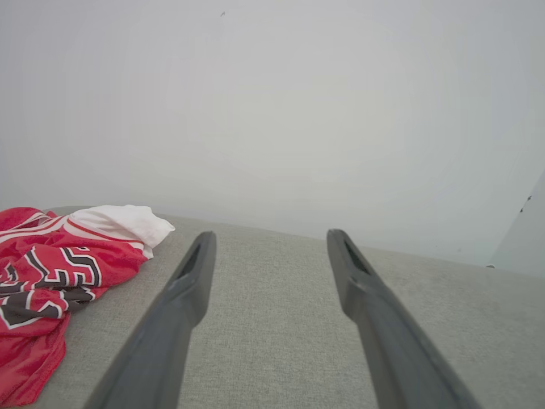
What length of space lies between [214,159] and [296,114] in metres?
0.195

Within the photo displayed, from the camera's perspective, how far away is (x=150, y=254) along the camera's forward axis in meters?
0.357

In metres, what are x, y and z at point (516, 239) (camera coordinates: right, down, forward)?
(0.717, 0.103, 0.803)

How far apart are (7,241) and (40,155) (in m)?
0.373

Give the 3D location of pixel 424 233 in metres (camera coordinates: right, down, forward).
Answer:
(0.383, 0.073, 0.704)

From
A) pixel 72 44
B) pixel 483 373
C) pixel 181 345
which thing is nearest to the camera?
pixel 181 345

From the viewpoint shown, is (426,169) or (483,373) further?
(426,169)

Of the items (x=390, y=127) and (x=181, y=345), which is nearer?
(x=181, y=345)

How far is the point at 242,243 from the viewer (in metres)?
0.435

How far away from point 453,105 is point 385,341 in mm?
669

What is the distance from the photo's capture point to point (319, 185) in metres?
0.629

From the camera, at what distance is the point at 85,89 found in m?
0.518

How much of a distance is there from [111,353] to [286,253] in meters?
0.255

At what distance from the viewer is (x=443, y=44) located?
0.528m

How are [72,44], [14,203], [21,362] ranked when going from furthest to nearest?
[14,203] > [72,44] > [21,362]

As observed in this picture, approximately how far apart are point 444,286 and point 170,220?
0.448 metres

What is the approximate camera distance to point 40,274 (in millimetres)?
250

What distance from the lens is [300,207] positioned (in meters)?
0.647

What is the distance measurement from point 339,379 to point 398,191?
49.6 centimetres

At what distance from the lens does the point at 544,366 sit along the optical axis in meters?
0.310

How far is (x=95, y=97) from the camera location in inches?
20.64

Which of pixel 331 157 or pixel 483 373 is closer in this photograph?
pixel 483 373

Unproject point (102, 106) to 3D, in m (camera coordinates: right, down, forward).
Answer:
(-0.332, -0.191, 0.531)
